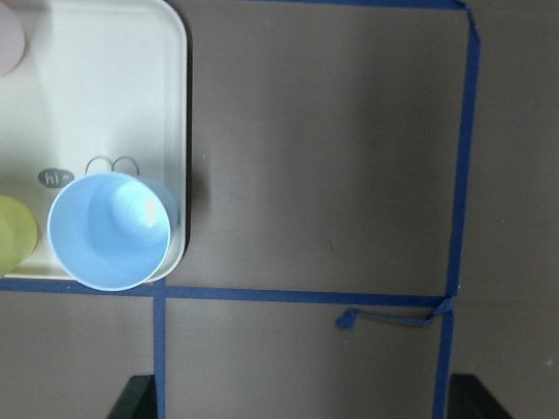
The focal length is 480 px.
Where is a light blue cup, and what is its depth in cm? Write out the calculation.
Position in the image: (112, 221)
Edges: (48, 216), (168, 246)
Span in pixels = sqrt((168 - 48)^2 + (246 - 216)^2) = 124 px
Physical span: about 8.8 cm
Distance = focal length * physical span / span in pixels = 480 * 8.8 / 124 = 34.1 cm
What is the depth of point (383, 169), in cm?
37.6
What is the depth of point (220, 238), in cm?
38.1
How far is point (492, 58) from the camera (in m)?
0.364
